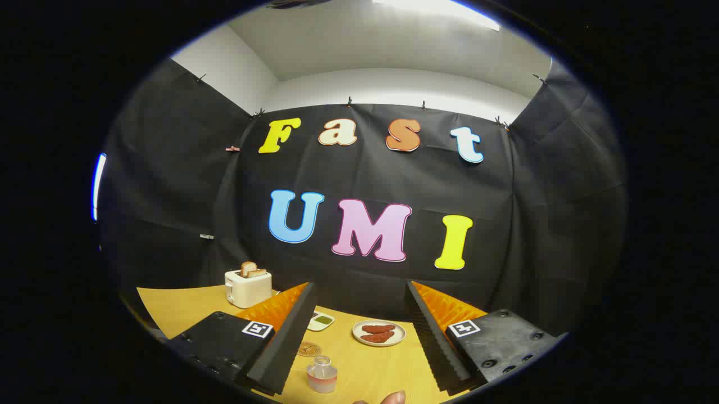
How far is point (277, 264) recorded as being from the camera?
0.864 m

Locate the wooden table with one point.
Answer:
(365, 365)

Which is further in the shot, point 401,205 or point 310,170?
point 310,170

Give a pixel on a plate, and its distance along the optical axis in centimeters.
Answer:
(379,333), 49.4 centimeters

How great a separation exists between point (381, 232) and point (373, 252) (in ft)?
0.374

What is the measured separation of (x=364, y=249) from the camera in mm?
816

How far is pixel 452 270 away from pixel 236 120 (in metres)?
1.916

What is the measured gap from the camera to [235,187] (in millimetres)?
1046

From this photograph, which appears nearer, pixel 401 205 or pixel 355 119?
pixel 401 205

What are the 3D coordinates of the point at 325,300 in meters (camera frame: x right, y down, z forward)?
(-0.191, 0.510, 0.782)

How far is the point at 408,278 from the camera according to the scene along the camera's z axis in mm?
758

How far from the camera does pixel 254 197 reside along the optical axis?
3.255 feet

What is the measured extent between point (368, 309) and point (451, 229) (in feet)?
1.894

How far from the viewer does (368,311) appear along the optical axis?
74.1 cm

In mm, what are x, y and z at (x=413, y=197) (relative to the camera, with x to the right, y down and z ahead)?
(228, -62, 846)

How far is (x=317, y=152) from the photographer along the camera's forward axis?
0.994 m

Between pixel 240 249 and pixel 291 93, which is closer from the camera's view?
pixel 240 249

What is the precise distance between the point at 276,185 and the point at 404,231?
2.512ft

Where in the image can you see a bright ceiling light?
(444, 8)

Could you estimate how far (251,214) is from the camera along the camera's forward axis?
3.172ft

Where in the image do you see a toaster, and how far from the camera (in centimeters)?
(247, 287), 53.9 centimeters
